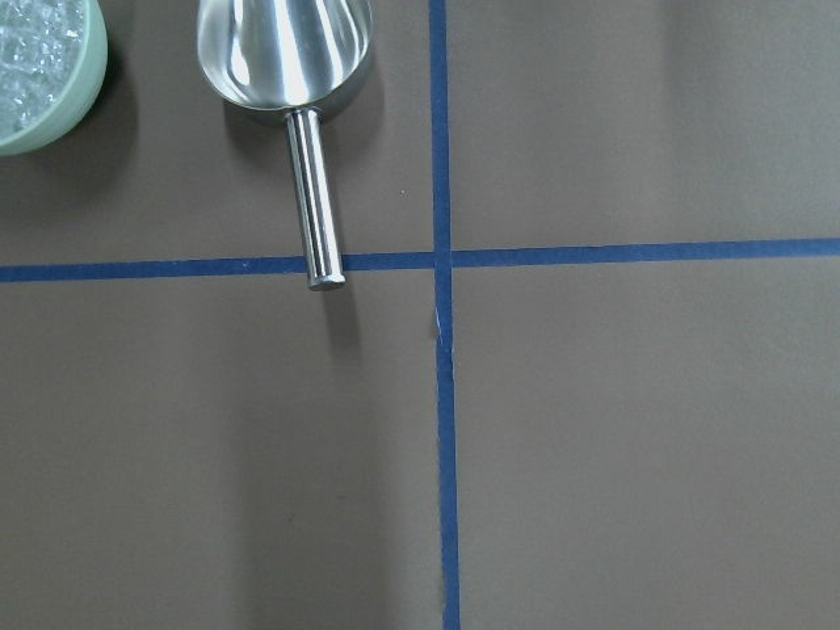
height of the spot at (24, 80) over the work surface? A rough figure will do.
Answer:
About 35 mm
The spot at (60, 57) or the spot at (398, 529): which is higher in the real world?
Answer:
The spot at (60, 57)
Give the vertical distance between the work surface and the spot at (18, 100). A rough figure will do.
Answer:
About 36 mm
